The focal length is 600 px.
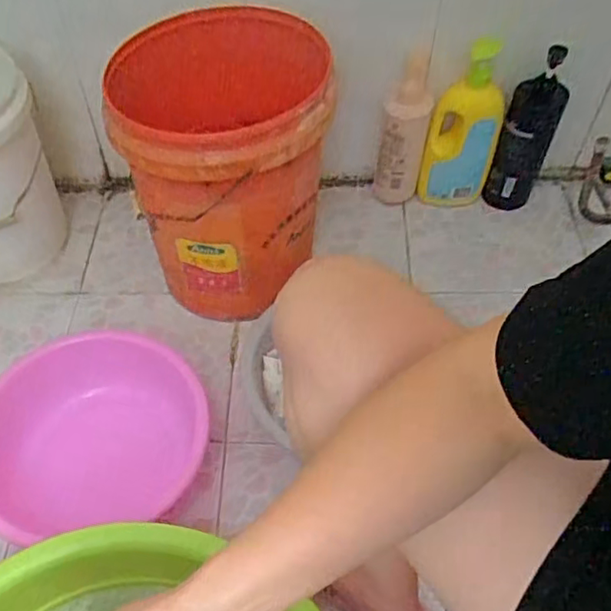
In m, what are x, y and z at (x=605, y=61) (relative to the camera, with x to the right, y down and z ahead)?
(0.465, -0.374, 1.090)

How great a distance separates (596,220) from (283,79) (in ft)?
2.029

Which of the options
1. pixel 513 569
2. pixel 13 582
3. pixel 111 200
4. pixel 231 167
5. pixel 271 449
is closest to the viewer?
pixel 513 569

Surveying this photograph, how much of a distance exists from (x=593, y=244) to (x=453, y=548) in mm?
869

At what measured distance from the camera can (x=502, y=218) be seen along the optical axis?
1.217m

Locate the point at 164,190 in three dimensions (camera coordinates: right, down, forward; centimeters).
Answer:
(-18.7, -14.7, 79.6)

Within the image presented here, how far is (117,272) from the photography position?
109.6 cm

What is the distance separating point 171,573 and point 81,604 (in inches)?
4.24

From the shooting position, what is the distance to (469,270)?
3.815ft

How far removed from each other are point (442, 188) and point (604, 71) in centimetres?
29.2

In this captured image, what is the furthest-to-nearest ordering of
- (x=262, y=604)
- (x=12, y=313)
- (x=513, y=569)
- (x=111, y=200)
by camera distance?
(x=111, y=200)
(x=12, y=313)
(x=513, y=569)
(x=262, y=604)

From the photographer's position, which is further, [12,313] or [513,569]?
[12,313]

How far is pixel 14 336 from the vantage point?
1013mm

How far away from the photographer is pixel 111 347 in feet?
2.836

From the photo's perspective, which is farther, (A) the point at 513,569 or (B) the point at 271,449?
(B) the point at 271,449

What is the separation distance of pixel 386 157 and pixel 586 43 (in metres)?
0.331

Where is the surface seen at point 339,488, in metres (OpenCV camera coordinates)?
(0.020, 0.115, 0.369)

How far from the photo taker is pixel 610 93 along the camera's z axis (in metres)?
1.155

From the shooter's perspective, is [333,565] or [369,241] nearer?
[333,565]

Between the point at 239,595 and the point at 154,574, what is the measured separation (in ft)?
0.995

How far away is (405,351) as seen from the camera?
430 mm

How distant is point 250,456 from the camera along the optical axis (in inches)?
34.23

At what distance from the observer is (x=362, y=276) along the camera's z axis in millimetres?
432
